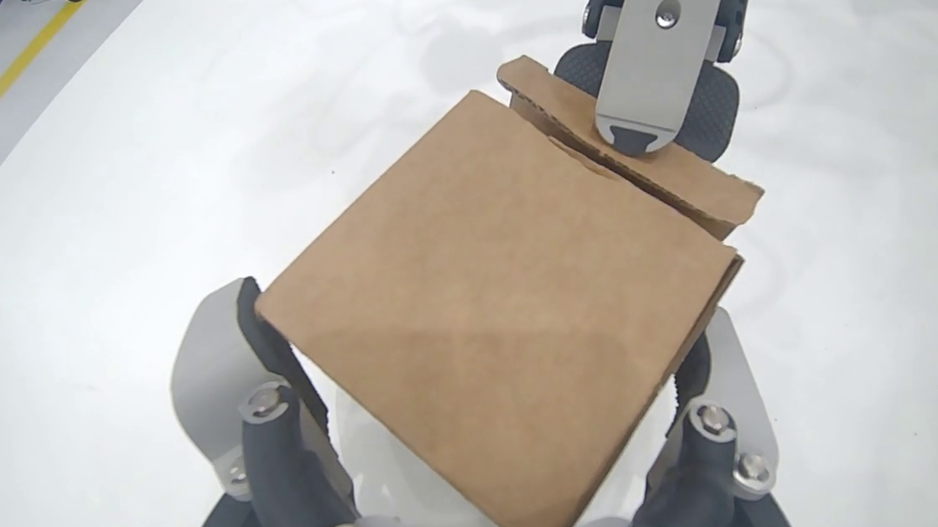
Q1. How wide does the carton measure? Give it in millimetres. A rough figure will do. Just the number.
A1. 85

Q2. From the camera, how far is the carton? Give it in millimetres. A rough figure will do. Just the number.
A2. 92

